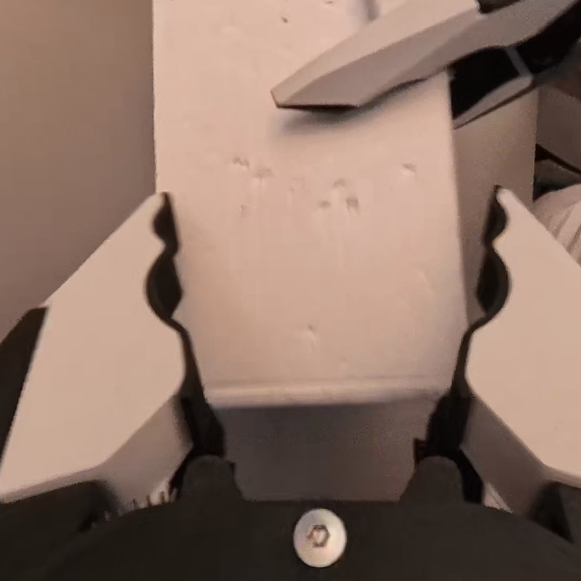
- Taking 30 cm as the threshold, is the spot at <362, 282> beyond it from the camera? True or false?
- false
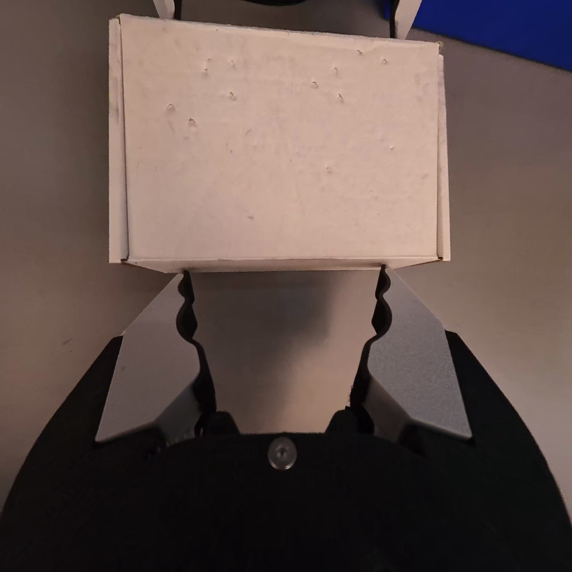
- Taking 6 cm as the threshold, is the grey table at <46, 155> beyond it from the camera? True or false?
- true
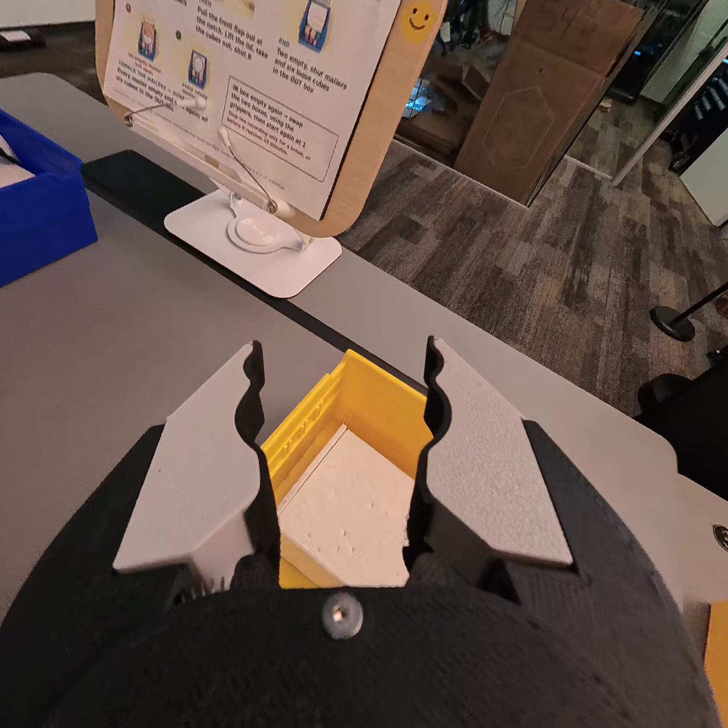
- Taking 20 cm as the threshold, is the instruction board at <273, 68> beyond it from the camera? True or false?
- true
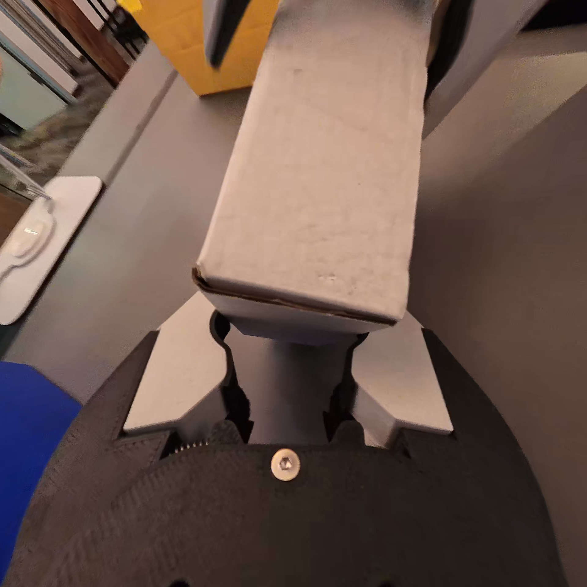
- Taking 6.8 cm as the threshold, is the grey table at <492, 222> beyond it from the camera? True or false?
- true
